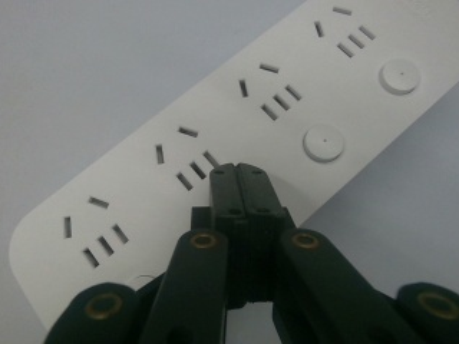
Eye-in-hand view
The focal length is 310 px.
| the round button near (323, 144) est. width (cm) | 1.4 |
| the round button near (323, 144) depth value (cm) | 11.3 |
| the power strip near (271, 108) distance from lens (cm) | 11.9 |
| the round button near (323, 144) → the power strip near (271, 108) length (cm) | 2.3 |
